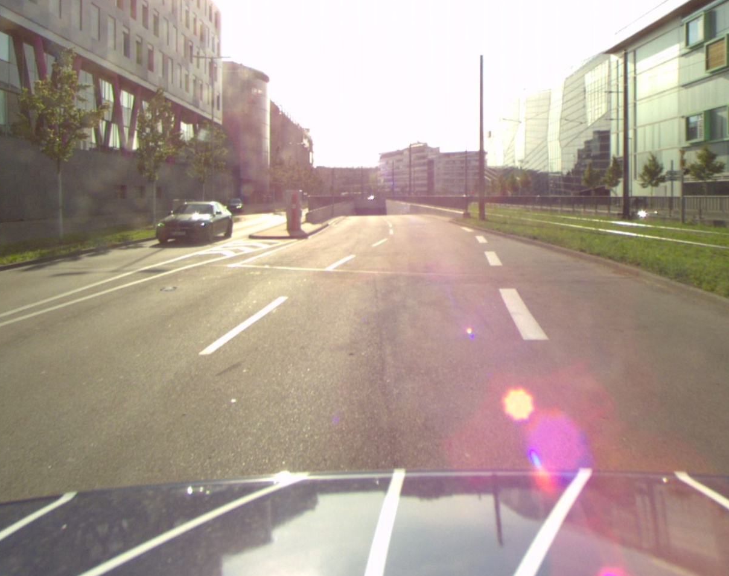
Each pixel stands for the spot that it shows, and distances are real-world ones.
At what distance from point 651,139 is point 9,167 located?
226ft

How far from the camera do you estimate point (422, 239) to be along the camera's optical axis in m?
16.6

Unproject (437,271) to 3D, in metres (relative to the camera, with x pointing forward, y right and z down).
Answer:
(10.16, 1.39, -0.34)

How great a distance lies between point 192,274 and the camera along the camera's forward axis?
40.2 feet

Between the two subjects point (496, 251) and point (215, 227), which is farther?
point (215, 227)

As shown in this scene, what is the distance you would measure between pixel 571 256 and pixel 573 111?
68.0 ft

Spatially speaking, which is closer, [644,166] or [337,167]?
[337,167]

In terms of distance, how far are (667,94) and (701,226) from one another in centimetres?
5413

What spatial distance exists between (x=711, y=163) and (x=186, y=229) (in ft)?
160

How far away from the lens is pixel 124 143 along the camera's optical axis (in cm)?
4736

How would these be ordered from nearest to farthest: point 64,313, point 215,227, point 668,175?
1. point 64,313
2. point 215,227
3. point 668,175

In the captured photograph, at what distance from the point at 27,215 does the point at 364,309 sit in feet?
110

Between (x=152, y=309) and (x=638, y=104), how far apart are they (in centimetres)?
7806

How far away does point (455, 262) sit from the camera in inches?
445

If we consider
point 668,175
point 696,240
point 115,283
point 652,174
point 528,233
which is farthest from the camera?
point 652,174

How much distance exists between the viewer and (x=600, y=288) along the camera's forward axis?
26.9 feet

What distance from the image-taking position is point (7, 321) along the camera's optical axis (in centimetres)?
815

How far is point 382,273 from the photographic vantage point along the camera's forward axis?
11.7 metres

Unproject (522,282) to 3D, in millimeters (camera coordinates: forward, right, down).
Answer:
(8777, 2586, -119)

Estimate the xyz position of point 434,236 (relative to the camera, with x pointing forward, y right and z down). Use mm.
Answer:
(17499, 2310, -1721)

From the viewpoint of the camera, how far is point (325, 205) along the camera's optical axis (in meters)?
43.8

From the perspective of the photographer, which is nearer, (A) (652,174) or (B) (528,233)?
(B) (528,233)

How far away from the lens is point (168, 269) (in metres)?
13.1
